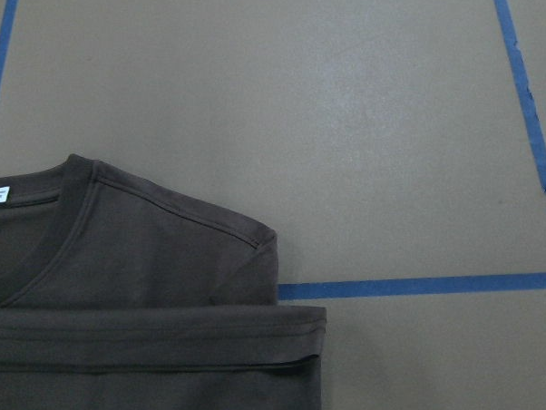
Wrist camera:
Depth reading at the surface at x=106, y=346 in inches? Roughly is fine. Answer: 10
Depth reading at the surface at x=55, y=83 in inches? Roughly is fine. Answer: 13
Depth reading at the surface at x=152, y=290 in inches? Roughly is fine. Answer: 11
